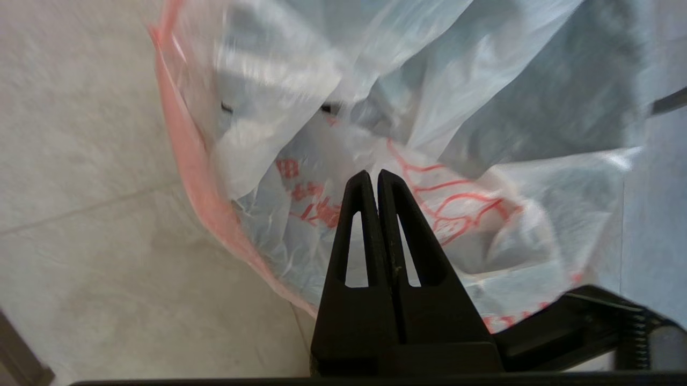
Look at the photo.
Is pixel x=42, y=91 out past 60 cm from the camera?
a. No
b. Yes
a
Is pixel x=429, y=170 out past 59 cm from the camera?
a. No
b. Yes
a
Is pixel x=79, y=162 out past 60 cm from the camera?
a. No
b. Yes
a
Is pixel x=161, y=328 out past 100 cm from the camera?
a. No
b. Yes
a
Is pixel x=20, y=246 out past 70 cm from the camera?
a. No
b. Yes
a
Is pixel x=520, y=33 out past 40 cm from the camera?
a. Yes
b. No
b
